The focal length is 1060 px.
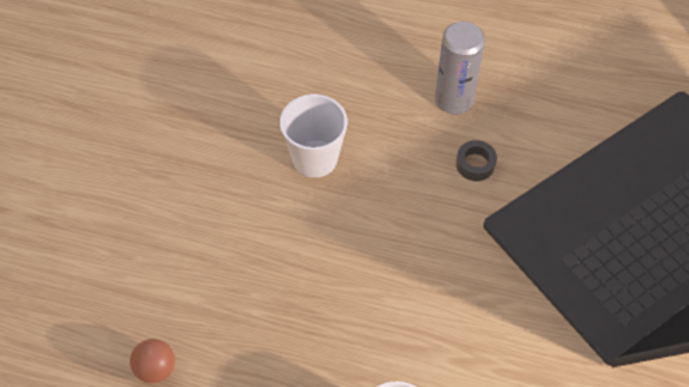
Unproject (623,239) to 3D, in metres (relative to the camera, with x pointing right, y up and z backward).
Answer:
(0.345, -0.058, -1.307)

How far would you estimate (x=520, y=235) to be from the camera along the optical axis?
1311 millimetres

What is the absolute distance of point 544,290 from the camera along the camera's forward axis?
4.177 ft

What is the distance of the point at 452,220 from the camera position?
133.6 cm

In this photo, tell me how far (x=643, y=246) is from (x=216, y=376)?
0.54 meters

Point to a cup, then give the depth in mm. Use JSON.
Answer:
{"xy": [313, 131], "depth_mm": 1380}

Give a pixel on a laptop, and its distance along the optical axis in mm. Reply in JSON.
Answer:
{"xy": [675, 234], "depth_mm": 1312}

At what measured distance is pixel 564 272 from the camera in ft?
4.22

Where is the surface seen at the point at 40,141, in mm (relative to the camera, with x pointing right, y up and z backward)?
(-396, 68, -1395)

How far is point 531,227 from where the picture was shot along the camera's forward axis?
1.32 m

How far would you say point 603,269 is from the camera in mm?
1286

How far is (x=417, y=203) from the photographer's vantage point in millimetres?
1348

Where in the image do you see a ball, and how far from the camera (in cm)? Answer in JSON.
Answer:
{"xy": [152, 360], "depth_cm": 118.4}

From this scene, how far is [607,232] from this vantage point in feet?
4.31
